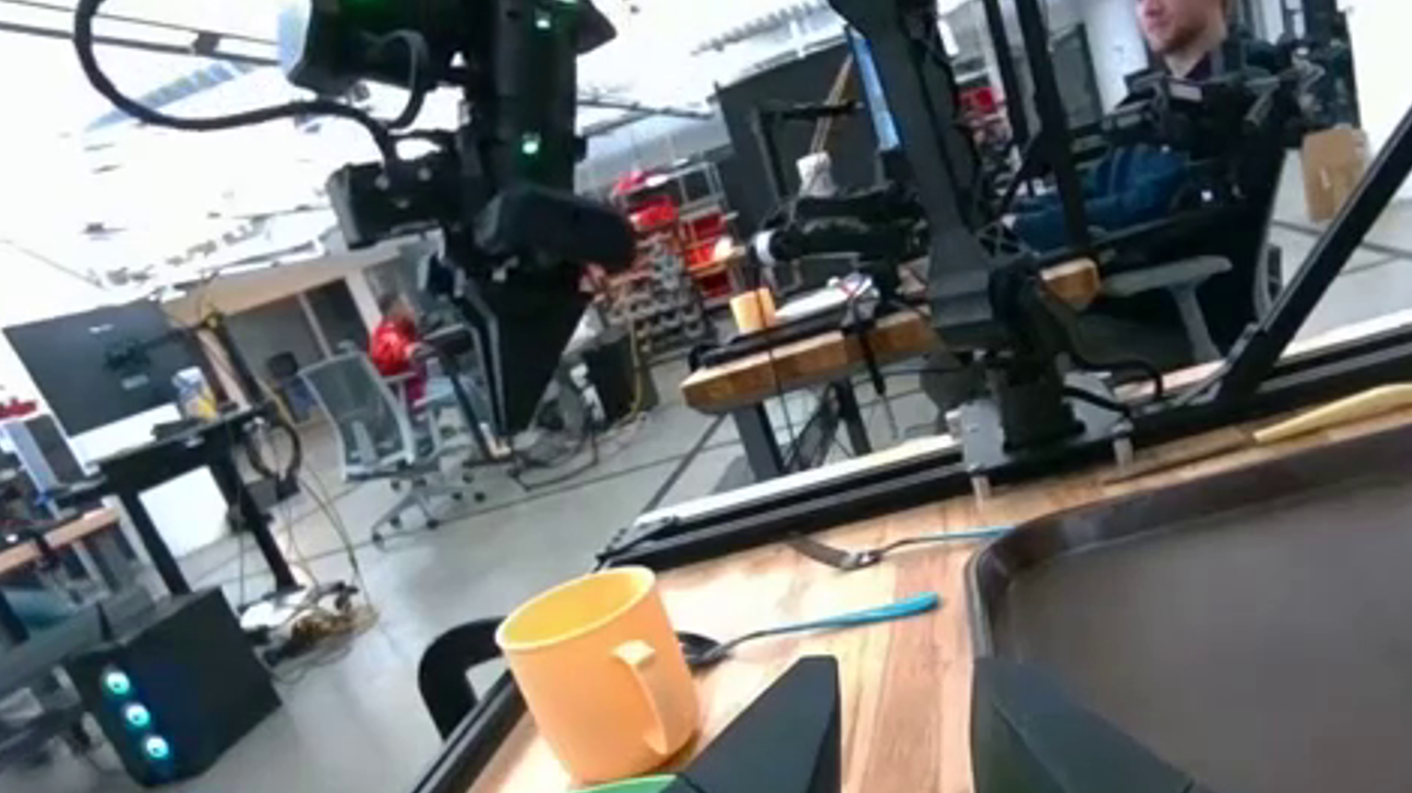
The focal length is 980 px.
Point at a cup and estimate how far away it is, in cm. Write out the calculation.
Position in the image: (587, 638)
Edges: (529, 705), (679, 651)
Size in the image = √((679 - 529)² + (705 - 651)²) = 159 px
Actual size ≈ 8.0 cm
Distance = focal length · actual size / size in the image = 980 · 8.0 / 159 = 49.3 cm
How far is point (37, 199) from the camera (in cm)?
438.5
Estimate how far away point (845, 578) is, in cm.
67.6
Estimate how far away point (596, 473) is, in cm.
507.9
